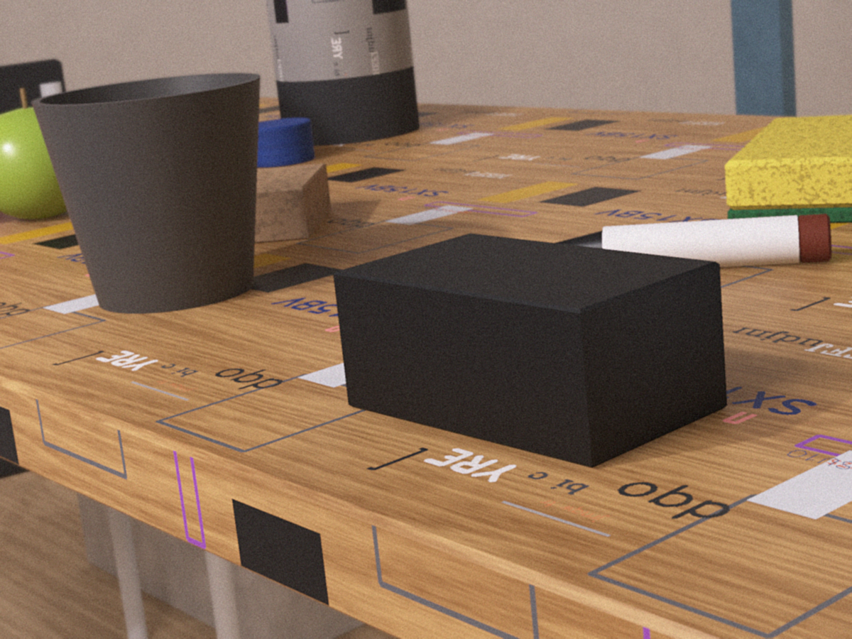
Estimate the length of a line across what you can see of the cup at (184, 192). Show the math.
Physical size: about 6.9 cm
Edge pixels: (66, 206), (256, 184)
Size in the image = sqrt((256 - 66)^2 + (206 - 184)^2) = 191 px
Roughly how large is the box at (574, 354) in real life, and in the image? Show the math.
Physical size: about 10.3 cm
Edge pixels: (339, 328), (725, 372)
Size in the image = sqrt((725 - 339)^2 + (372 - 328)^2) = 388 px
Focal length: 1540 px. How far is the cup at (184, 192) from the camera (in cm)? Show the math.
Distance from the camera = focal length * physical size / size in the image = 1540 * 6.9 / 191 = 55.6 cm
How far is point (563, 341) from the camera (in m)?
0.356
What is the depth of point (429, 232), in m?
0.652
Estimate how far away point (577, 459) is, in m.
0.362
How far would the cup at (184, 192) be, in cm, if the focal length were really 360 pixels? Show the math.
Distance from the camera = focal length * physical size / size in the image = 360 * 6.9 / 191 = 13.0 cm
